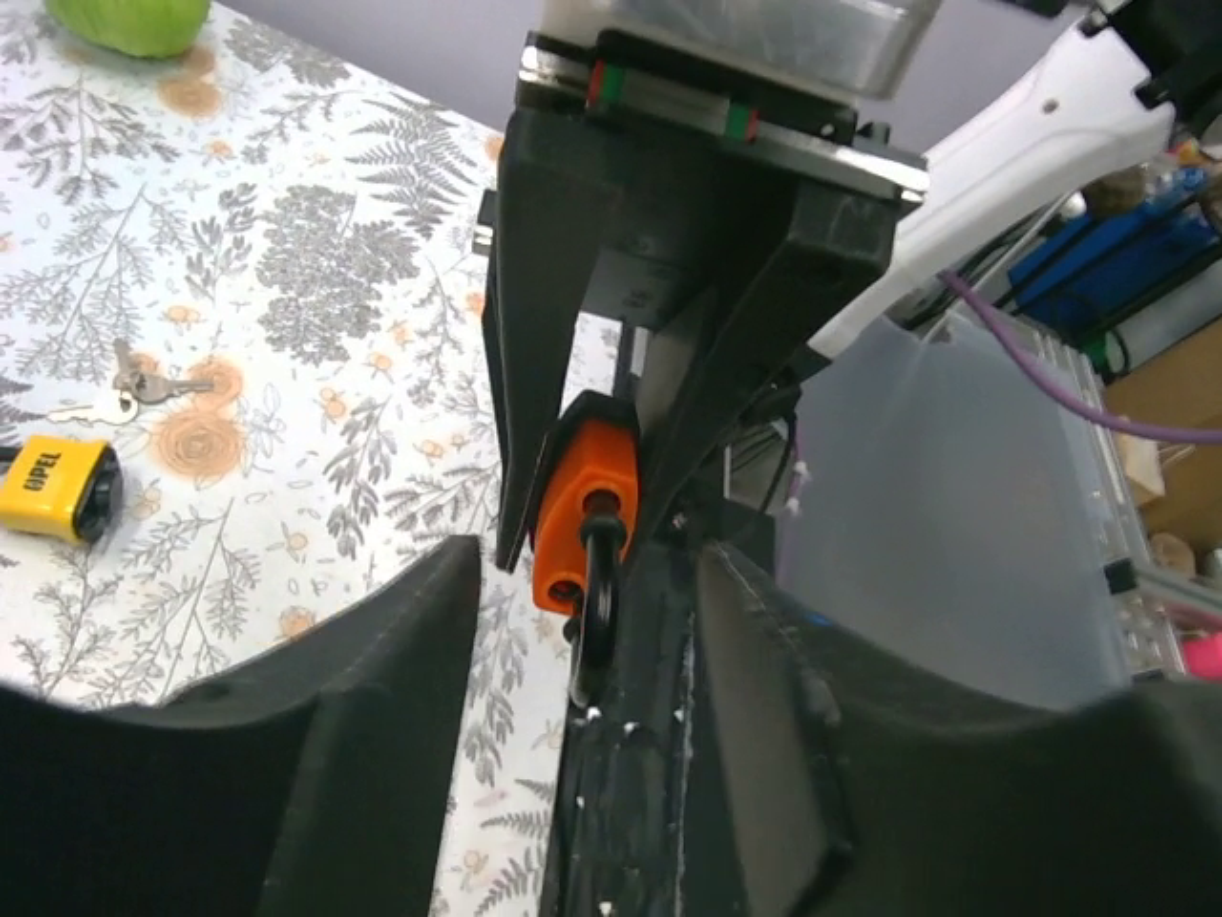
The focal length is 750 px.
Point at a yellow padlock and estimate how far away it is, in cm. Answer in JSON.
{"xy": [58, 482], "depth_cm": 34.3}
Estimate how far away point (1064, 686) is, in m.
0.606
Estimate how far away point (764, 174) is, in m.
0.135
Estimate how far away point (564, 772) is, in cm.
40.7
